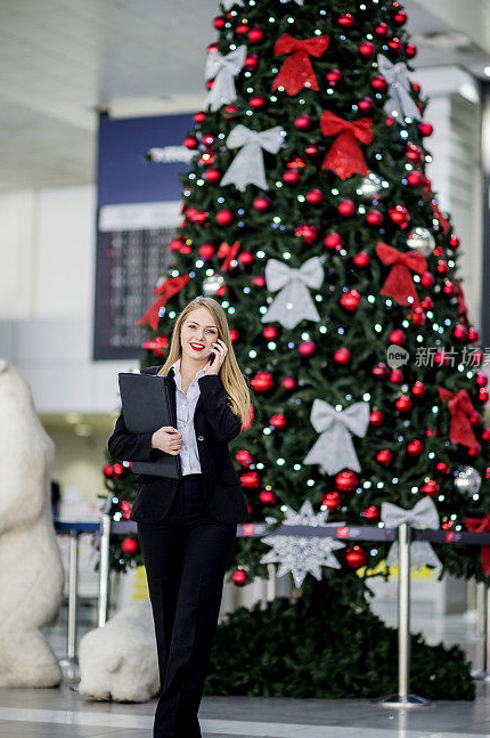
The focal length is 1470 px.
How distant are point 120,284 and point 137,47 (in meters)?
3.04

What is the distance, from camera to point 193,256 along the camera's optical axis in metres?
7.92

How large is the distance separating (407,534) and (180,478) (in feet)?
8.52

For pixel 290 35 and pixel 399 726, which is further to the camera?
pixel 290 35

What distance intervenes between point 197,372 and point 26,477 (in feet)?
10.1

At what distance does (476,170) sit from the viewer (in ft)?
50.3

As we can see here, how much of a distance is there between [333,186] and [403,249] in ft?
1.64

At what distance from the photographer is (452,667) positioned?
294 inches

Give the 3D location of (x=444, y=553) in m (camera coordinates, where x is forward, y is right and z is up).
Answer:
(7.65, 1.04, -0.96)

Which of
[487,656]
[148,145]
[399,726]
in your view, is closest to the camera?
[399,726]

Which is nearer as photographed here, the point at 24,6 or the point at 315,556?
the point at 315,556

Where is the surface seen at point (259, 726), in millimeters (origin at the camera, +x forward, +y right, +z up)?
(6162, 60, -1494)

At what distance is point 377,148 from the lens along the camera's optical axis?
25.4 ft

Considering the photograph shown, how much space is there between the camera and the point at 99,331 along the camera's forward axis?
53.9 feet

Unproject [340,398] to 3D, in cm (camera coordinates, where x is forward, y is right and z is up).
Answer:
(740, 48, -15)

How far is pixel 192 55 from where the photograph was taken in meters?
14.4

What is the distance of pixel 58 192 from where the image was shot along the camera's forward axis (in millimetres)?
19794

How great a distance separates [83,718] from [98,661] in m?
0.63

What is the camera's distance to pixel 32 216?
19926 mm

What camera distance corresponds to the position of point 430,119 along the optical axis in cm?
1478

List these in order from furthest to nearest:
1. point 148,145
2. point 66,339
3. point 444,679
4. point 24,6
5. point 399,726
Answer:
point 66,339 > point 148,145 > point 24,6 > point 444,679 > point 399,726

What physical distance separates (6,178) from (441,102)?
22.9ft

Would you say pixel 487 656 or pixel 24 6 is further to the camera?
pixel 24 6
